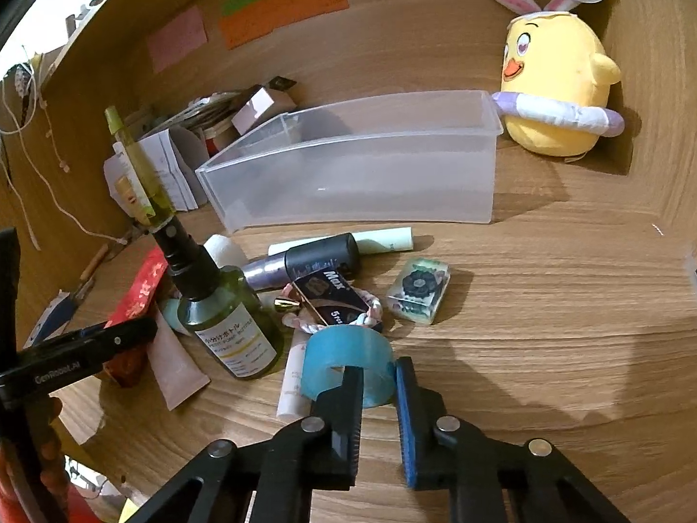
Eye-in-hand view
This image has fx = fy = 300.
Question: With respect to the picture, does the blue tape roll near <333, 348> head down or up to reach the yellow chick plush near <556, 67>?
Answer: Up.

Question: camera frame: the location of the yellow chick plush near <556, 67> relative to the small soap-like block near <416, 293>, as left/right, up/down, forward/back distances?
Answer: 5.7 in right; 8.2 in up; 0.8 in forward.

Question: is the small soap-like block near <416, 293> too wide for a gripper opening of 2 in? (yes/no)
Answer: No.

Question: If the blue tape roll near <333, 348> stays put, does the yellow chick plush near <556, 67> need a nudge closer to the camera or farther from the camera to meet it?
Answer: Closer.

Question: The blue tape roll near <333, 348> stays where it is. Does the yellow chick plush near <556, 67> need to be moved left or right to reach it?
Answer: Left.

